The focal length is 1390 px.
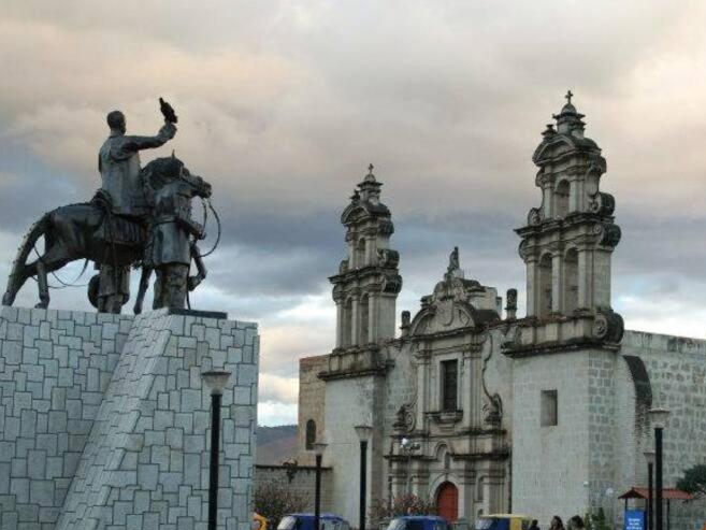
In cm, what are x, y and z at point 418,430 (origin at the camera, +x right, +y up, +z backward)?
(237, -598, -5017)

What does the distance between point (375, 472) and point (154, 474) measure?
107 feet

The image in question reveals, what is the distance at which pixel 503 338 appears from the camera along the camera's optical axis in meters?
46.8

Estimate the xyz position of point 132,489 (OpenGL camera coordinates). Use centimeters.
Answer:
(-317, -323, -2005)

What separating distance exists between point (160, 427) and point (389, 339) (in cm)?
3304

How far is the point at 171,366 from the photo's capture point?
821 inches

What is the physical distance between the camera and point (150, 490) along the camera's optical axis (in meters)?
20.2

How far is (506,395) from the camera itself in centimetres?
4650

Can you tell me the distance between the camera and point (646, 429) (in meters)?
42.4

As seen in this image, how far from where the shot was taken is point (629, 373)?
139 ft

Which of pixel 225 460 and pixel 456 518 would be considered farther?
pixel 456 518

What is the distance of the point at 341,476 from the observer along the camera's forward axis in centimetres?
5445

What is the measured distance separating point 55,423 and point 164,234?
134 inches

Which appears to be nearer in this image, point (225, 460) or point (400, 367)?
point (225, 460)

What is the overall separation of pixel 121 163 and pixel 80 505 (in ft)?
18.8

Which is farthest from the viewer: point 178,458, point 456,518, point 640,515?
point 456,518

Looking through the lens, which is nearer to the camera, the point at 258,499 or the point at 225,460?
the point at 225,460

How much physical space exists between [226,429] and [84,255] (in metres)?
3.97

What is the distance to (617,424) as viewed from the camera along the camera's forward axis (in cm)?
4258

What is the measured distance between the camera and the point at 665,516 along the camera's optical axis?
41.4 metres

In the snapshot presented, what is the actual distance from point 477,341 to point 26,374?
28289 mm

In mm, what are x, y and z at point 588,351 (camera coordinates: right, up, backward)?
(7232, -2641, -42568)

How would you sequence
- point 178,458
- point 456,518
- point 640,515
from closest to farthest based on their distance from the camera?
point 178,458
point 640,515
point 456,518
